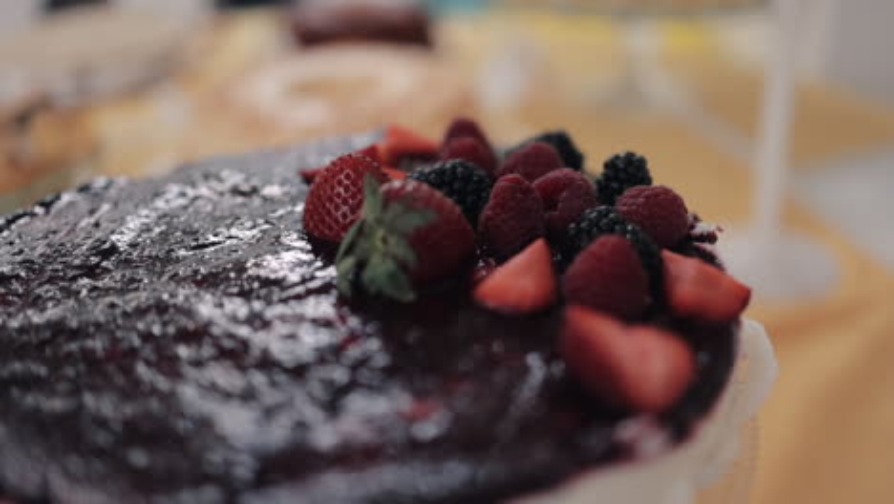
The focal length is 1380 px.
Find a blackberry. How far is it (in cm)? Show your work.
Location: (612, 226)
Endpoints: (570, 226), (659, 254)
Size in the image = sqrt((659 - 570)^2 + (254 - 226)^2) = 93 px
Real size: about 2.5 cm
Distance = focal length * real size / size in the image = 1380 * 2.5 / 93 = 37.1 cm
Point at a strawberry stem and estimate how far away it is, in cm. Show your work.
Location: (381, 247)
Endpoints: (371, 293), (377, 182)
Size in the image = sqrt((377 - 371)^2 + (293 - 182)^2) = 111 px
Real size: about 2.8 cm
Distance = focal length * real size / size in the image = 1380 * 2.8 / 111 = 34.8 cm
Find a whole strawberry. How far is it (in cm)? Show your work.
Location: (404, 241)
Endpoints: (339, 273), (461, 212)
Size in the image = sqrt((461 - 339)^2 + (273 - 212)^2) = 136 px
Real size: about 3.5 cm
Distance = focal length * real size / size in the image = 1380 * 3.5 / 136 = 35.5 cm
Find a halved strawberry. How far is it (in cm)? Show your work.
Location: (625, 361)
Endpoints: (562, 333), (688, 386)
Size in the image = sqrt((688 - 562)^2 + (386 - 333)^2) = 137 px
Real size: about 3.2 cm
Distance = focal length * real size / size in the image = 1380 * 3.2 / 137 = 32.2 cm
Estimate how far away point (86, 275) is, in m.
0.395
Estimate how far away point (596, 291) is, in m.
0.342
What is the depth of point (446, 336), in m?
0.353
